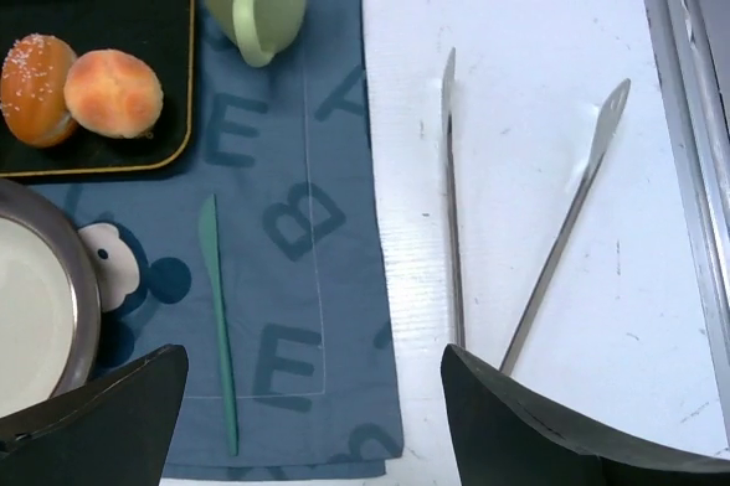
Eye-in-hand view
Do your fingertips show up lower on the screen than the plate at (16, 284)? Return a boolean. true
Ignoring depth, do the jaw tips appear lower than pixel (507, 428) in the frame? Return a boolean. false
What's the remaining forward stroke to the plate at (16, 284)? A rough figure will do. ~6 in
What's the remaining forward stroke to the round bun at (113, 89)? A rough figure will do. ~10 in
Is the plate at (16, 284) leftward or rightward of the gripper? left
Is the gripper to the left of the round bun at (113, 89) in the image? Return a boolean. false
